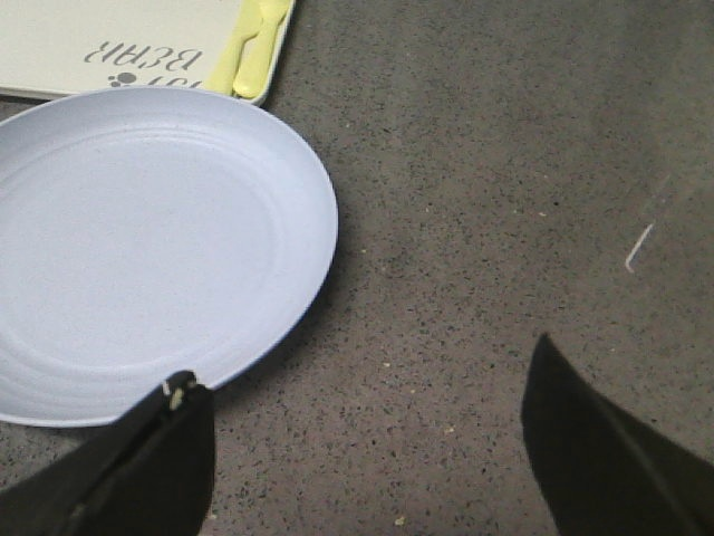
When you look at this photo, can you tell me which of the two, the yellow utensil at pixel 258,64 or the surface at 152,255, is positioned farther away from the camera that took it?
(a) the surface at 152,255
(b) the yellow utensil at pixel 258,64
(b) the yellow utensil at pixel 258,64
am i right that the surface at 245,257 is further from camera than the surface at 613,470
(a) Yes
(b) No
(a) Yes
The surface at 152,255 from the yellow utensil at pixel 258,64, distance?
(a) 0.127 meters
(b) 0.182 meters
(b) 0.182 meters
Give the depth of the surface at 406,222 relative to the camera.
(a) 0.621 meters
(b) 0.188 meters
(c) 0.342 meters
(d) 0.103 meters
(c) 0.342 meters
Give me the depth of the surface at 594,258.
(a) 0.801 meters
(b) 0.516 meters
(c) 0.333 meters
(c) 0.333 meters
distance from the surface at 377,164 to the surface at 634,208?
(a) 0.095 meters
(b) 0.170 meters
(b) 0.170 meters
